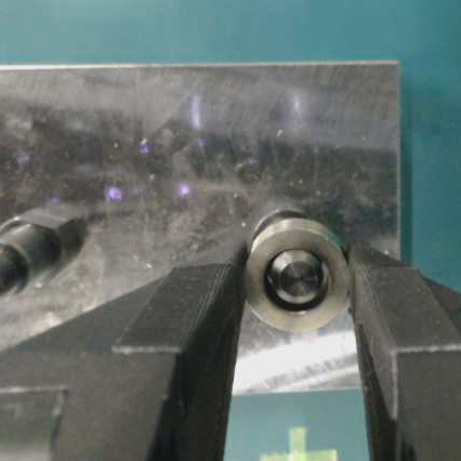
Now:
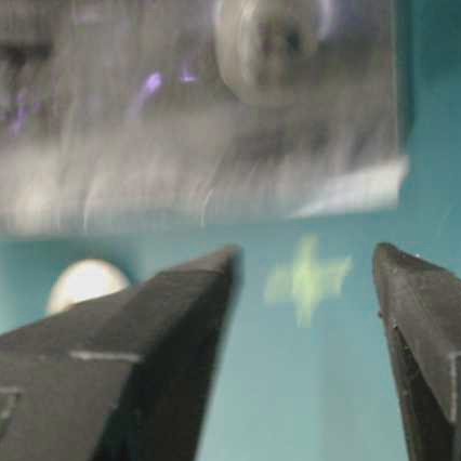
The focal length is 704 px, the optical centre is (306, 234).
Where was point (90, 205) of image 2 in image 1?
hidden
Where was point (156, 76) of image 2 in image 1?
hidden
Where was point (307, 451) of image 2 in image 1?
out of view
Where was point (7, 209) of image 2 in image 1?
hidden
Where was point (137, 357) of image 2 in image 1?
on the gripper
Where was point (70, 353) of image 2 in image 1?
on the gripper
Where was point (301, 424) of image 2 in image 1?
out of view
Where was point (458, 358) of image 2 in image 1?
on the gripper
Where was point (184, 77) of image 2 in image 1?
hidden
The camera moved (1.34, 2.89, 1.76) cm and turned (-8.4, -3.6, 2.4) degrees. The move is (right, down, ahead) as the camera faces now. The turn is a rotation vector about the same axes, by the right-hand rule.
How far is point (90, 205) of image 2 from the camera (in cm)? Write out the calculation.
Match in image 1: hidden, so can't triangulate
Depth ≈ 20.4 cm
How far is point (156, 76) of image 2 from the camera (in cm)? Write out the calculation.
Match in image 1: hidden, so can't triangulate
Depth ≈ 19.4 cm
